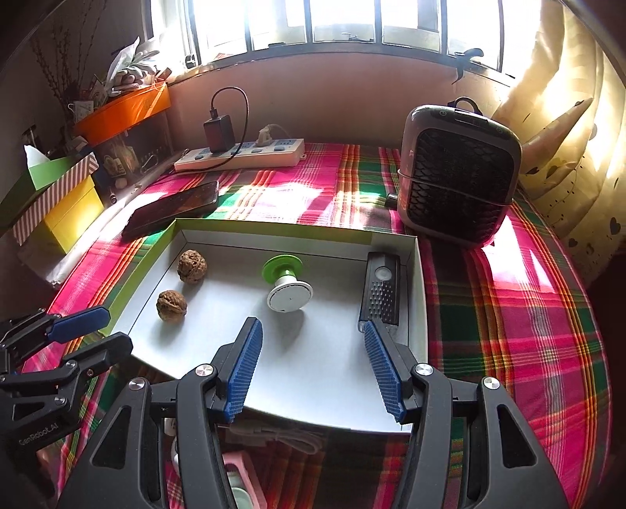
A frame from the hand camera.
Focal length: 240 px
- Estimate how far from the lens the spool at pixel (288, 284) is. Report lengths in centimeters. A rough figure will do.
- ~16 centimeters
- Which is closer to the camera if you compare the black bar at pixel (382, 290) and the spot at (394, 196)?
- the black bar at pixel (382, 290)
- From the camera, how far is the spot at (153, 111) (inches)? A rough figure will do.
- ~15 inches
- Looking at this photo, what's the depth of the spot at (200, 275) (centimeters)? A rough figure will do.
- ~20 centimeters
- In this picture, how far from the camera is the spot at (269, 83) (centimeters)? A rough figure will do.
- ~41 centimeters
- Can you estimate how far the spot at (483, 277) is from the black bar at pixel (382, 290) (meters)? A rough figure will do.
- ~0.12 meters
